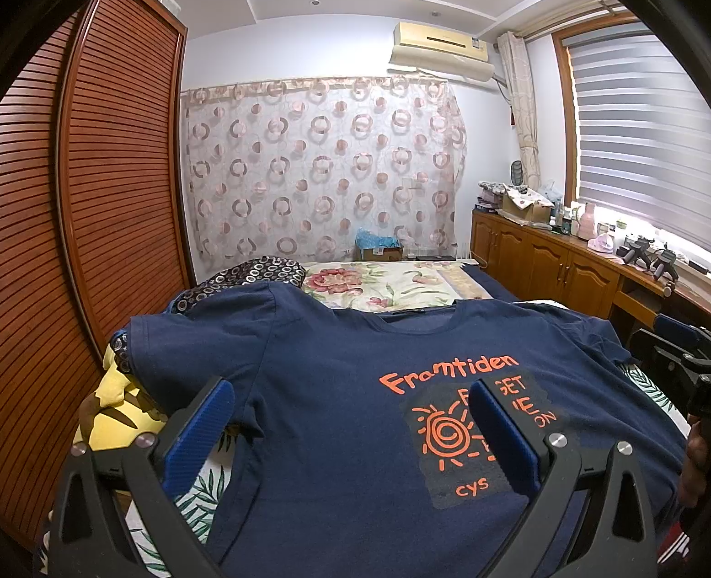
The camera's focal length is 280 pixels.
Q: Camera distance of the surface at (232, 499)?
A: 0.16 meters
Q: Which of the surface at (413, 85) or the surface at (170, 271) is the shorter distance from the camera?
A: the surface at (170, 271)
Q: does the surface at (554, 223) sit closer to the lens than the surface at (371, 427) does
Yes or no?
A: no
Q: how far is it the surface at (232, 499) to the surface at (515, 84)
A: 2.75 meters
